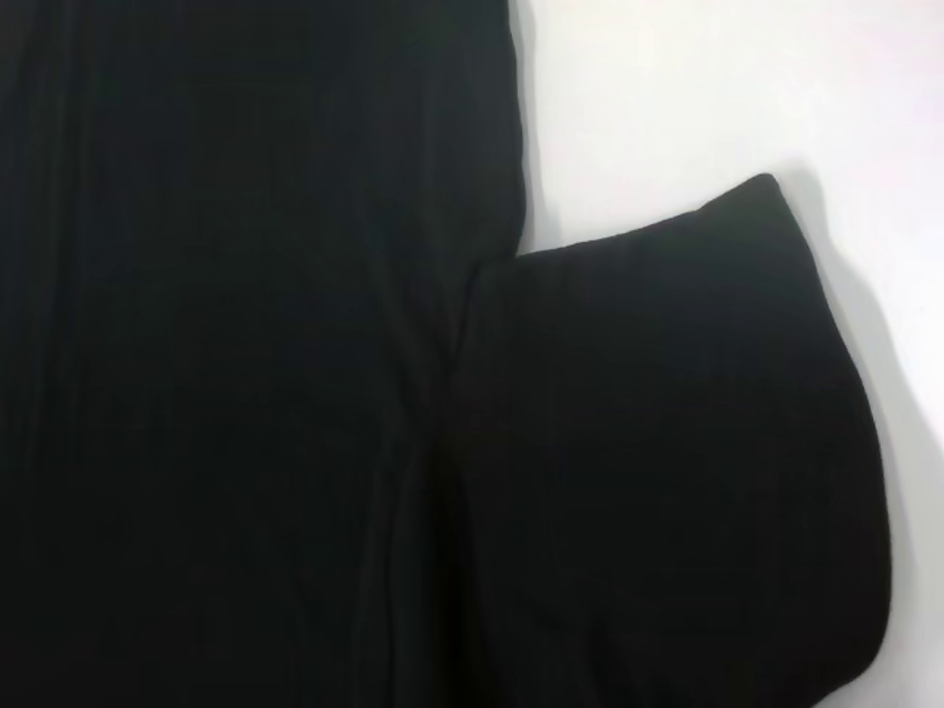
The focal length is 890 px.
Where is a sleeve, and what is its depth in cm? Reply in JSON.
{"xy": [679, 472], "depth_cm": 21.4}
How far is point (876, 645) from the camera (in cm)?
18.0
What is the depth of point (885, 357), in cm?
19.7
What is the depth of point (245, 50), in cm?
37.5
